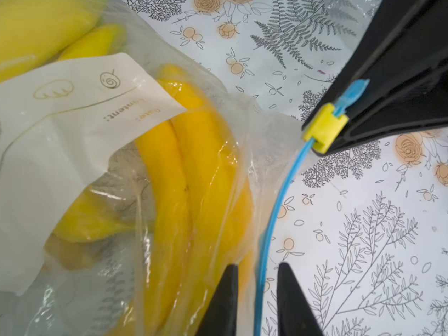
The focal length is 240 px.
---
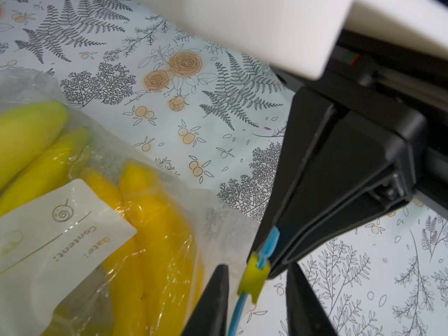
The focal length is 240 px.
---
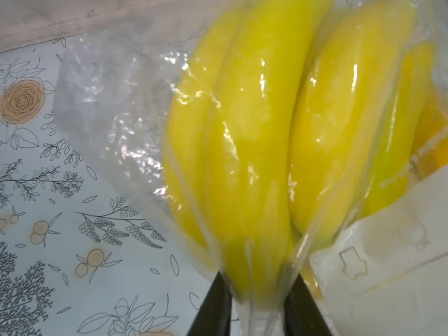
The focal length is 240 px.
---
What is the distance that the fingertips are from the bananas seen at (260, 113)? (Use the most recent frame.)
Around 0.061 meters.
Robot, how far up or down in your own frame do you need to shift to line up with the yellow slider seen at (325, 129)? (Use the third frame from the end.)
Up: 0.054 meters.
